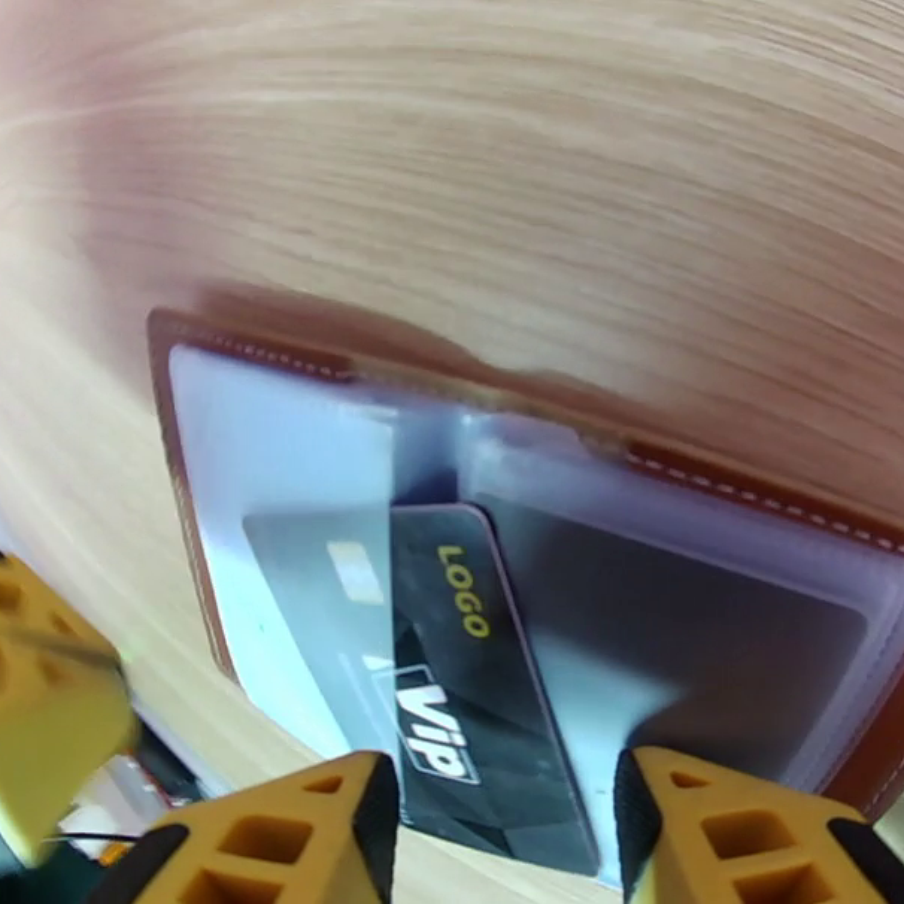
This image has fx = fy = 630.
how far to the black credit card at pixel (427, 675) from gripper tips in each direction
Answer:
Left: 1.5 cm / up: 0.5 cm / forward: 1.8 cm.
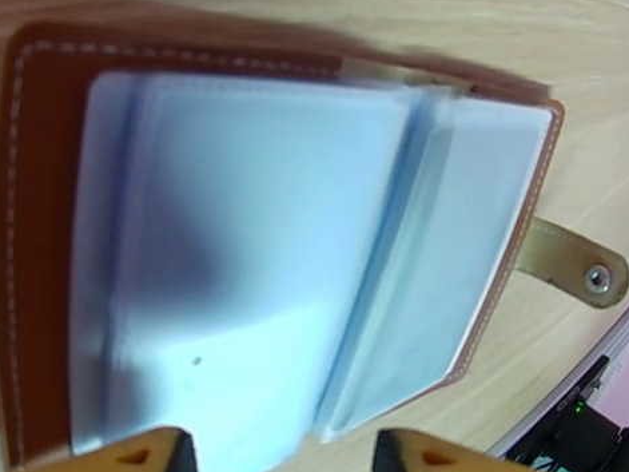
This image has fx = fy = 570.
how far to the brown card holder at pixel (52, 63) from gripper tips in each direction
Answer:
Left: 3.0 cm / up: 6.7 cm / forward: 0.7 cm.
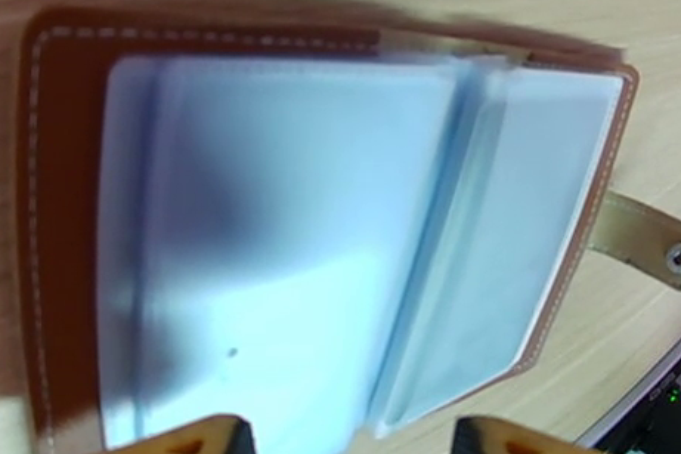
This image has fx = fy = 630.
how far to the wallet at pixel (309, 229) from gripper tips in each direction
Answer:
Left: 0.8 cm / up: 2.4 cm / forward: 2.5 cm.
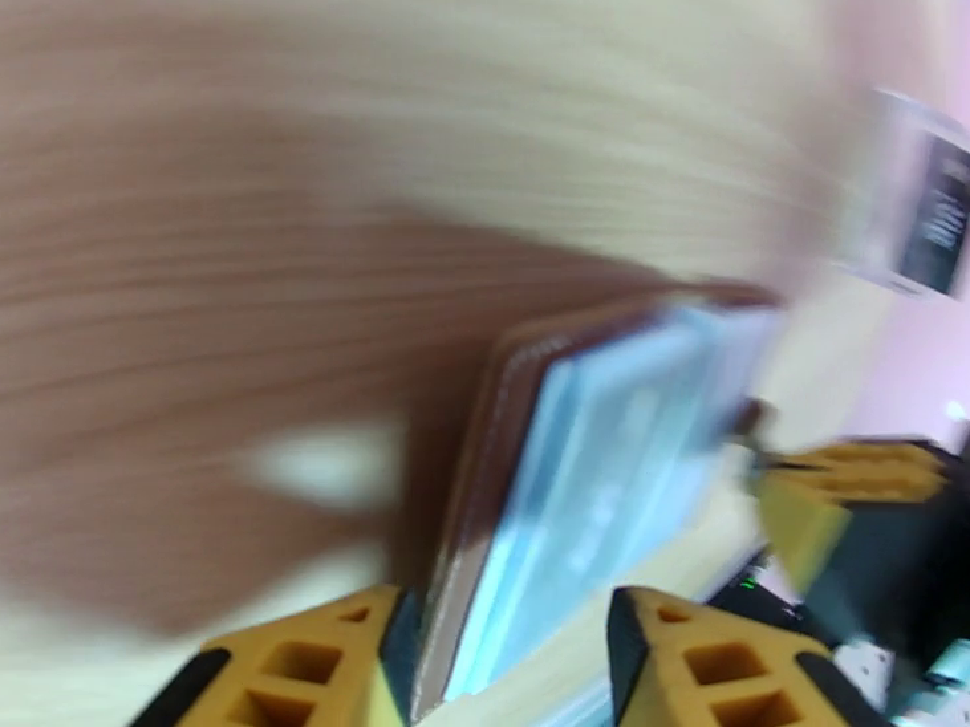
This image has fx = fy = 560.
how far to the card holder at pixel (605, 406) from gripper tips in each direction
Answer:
Right: 1.7 cm / up: 2.5 cm / forward: 2.7 cm.
